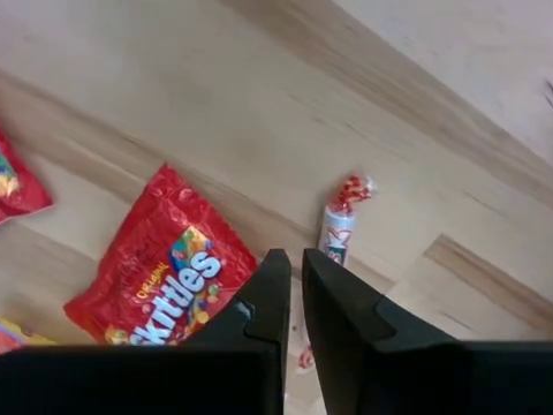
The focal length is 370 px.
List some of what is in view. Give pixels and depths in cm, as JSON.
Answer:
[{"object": "red packet", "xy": [172, 277], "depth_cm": 14.9}, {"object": "red-and-white stick", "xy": [336, 225], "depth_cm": 14.8}]

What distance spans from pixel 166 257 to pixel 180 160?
0.04 metres

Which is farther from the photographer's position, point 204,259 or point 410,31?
point 204,259

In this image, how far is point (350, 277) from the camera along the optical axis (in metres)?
0.09

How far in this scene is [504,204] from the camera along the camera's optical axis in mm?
151

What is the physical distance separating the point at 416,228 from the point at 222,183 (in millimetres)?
81

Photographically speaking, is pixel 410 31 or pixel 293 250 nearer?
pixel 410 31

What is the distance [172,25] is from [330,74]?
0.06 metres

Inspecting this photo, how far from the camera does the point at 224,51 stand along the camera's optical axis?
0.13 m

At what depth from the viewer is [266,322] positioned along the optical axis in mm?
65

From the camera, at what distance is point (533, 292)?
169mm

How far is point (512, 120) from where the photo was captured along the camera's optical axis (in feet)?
0.45

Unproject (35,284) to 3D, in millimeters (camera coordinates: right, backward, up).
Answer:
(-108, -165, -34)

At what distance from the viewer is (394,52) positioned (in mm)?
128

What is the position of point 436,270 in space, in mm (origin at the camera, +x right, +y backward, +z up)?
(69, -164, -27)

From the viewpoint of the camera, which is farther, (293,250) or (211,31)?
(293,250)

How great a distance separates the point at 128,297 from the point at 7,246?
0.06m

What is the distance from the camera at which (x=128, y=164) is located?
0.14m
